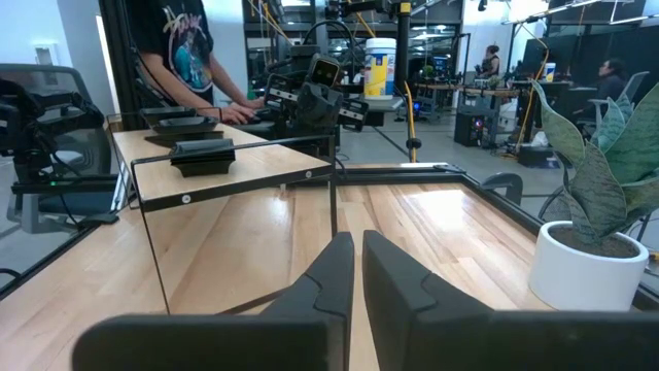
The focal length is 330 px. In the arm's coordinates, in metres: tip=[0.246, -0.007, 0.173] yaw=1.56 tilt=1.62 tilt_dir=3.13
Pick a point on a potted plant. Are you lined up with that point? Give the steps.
Potted plant: pixel (591, 261)
Where the gripper would land if lowered vertically: below the image
Error right in the image ≈ 0.256 m
Error up in the image ≈ 0.194 m
Image right, in the arm's axes = (cos(yaw), sin(yaw)) = (cos(1.56), sin(1.56)) = (0.011, 1.000)
Image up, in the arm's axes = (-sin(yaw), cos(yaw)) = (-1.000, 0.011)
Move = error right · image right + error up · image up = 0.256 · (0.011, 1.000) + 0.194 · (-1.000, 0.011) = (-0.191, 0.258) m
Target = tip + move = (0.246, -0.007) + (-0.191, 0.258) = (0.055, 0.251) m
Distance to move = √((-0.191)² + 0.258²) = 0.321 m
Lined up (within 0.02 m)? 0.321 ≥ 0.02, so no
